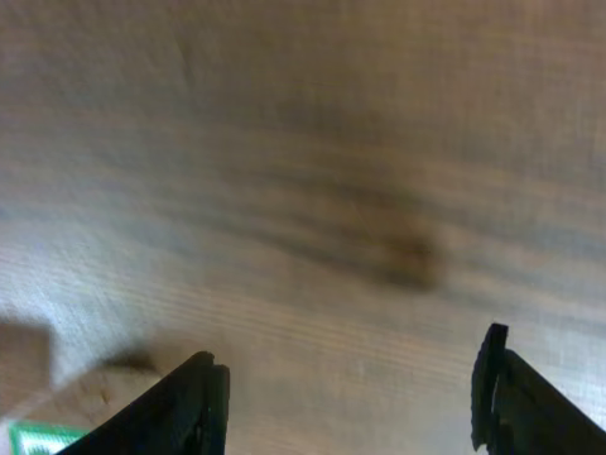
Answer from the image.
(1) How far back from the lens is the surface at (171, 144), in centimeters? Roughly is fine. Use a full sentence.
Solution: In this image, the depth of the surface at (171, 144) is roughly 13 cm.
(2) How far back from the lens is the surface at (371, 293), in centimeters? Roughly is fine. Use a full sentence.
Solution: In this image, the depth of the surface at (371, 293) is roughly 12 cm.
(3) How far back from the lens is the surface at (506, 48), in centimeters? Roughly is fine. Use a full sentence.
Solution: In this image, the depth of the surface at (506, 48) is roughly 10 cm.
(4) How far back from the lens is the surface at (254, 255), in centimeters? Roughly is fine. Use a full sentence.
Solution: In this image, the depth of the surface at (254, 255) is roughly 13 cm.
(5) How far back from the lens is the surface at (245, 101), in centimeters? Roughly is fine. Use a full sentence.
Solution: In this image, the depth of the surface at (245, 101) is roughly 12 cm.
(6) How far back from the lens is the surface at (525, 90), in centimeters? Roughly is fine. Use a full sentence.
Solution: In this image, the depth of the surface at (525, 90) is roughly 10 cm.
